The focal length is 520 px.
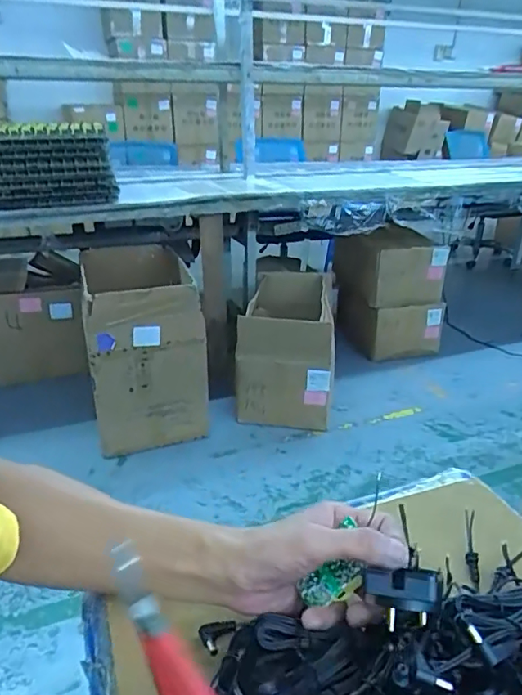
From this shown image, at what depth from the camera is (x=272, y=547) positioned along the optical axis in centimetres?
35.3

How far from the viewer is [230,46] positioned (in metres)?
2.127

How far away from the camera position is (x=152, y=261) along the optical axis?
1.859m

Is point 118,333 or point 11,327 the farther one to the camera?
point 11,327

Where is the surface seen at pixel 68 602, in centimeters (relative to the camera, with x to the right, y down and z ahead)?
(-44.4, 58.7, 119.5)

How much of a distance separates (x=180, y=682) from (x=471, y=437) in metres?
1.690

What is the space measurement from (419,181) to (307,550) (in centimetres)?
193.7

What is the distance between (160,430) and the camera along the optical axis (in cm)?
164.7

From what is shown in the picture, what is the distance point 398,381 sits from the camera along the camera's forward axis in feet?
6.527

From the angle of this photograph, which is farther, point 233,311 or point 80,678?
point 233,311

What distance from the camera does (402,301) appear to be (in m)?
2.078

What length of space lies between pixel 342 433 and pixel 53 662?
1.056m

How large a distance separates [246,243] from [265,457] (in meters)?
0.970

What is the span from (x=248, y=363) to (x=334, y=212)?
66.2 centimetres

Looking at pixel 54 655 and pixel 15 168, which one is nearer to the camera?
pixel 54 655

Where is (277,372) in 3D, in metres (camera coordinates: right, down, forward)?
(0.055, 0.082, 1.709)

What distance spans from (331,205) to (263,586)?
1.728 m

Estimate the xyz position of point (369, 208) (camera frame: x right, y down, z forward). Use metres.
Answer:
(0.405, -0.518, 1.935)

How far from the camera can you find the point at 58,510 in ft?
1.274

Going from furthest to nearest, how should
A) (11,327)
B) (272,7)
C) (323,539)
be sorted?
(11,327) → (272,7) → (323,539)

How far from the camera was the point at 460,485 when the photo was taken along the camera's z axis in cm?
51.8

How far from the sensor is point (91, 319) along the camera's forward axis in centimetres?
148.1

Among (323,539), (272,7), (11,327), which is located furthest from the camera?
(11,327)
